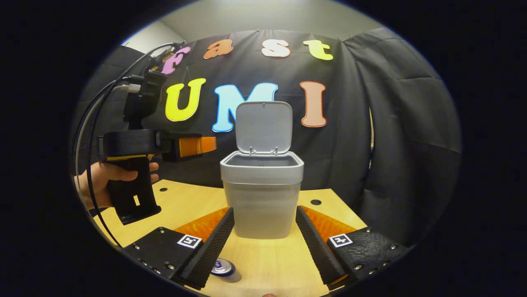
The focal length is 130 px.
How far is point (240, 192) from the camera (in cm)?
27.7
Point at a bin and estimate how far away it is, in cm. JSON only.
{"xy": [262, 198], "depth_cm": 28.1}
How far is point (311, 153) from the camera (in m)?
0.71
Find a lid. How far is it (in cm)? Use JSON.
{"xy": [263, 126], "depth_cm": 43.1}
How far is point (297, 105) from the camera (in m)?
0.66
